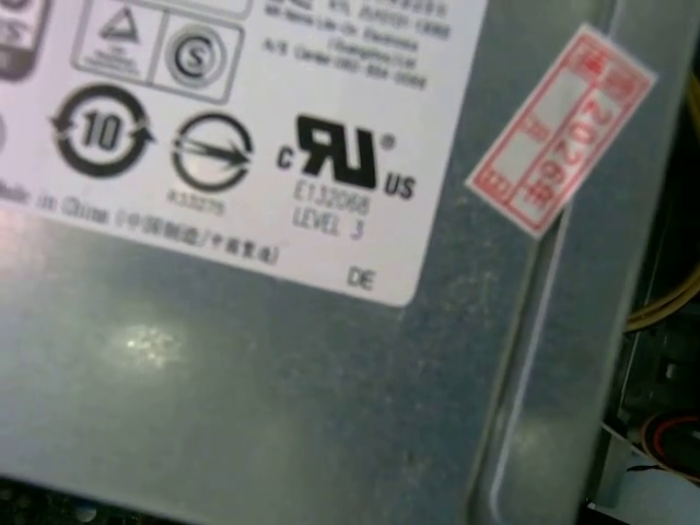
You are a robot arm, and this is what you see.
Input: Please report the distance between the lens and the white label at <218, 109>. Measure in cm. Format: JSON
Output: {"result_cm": 3.1}
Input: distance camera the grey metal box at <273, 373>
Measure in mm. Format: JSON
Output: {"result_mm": 32}
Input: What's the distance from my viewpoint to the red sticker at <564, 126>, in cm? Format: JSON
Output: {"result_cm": 3.2}
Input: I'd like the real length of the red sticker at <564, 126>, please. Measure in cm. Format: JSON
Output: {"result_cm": 1.5}
